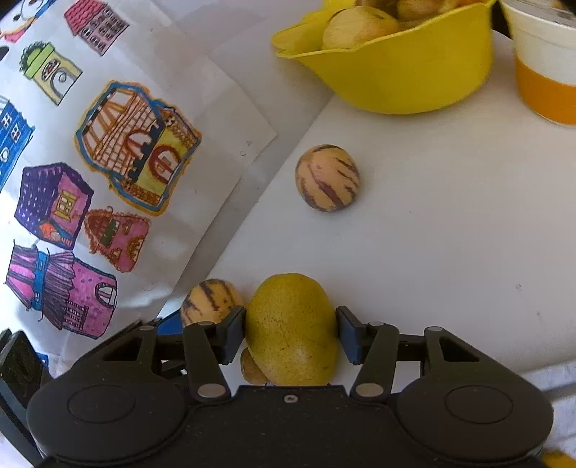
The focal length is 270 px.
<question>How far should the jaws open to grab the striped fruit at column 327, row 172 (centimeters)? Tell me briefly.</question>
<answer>Approximately 5 centimetres.</answer>
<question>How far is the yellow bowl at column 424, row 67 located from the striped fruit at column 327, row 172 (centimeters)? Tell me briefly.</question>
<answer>Approximately 10 centimetres.</answer>
